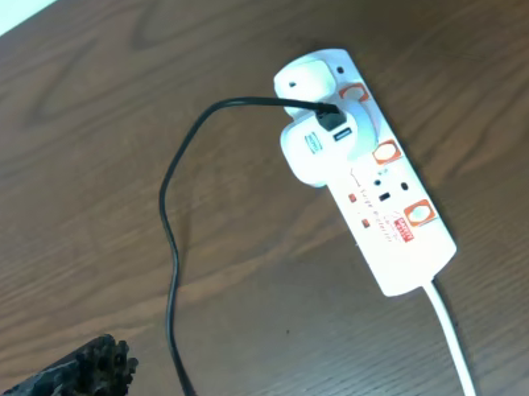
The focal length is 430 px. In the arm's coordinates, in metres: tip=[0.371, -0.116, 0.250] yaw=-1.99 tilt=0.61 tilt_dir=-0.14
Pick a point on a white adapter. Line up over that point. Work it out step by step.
White adapter: at (302, 159)
Where the gripper would land: (383, 296)
Offset right in the picture ≈ -0.054 m
Offset up in the picture ≈ 0.100 m
Picture right, in the arm's axes = (cos(yaw), sin(yaw)) = (cos(-1.99), sin(-1.99)) = (-0.407, -0.913)
Picture up, in the arm's axes = (-sin(yaw), cos(yaw)) = (0.913, -0.407)
Move = offset right * picture right + offset up * picture up = -0.054 * (-0.407, -0.913) + 0.100 * (0.913, -0.407) = (0.113, 0.009) m
New position = tip + move = (0.371, -0.116) + (0.113, 0.009) = (0.484, -0.107) m
Length of the move = sqrt(0.113^2 + 0.009^2) = 0.113 m
Already lined up (within 0.02 m)? 0.113 >= 0.02, so no
